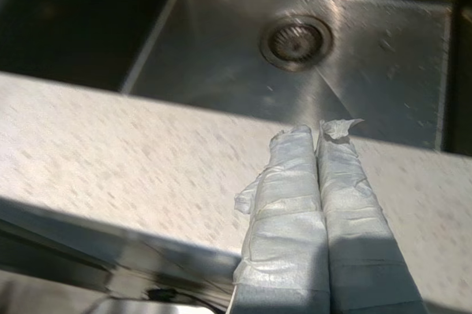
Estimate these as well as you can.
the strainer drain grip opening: 11.4 centimetres
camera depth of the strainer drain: 60.4 centimetres
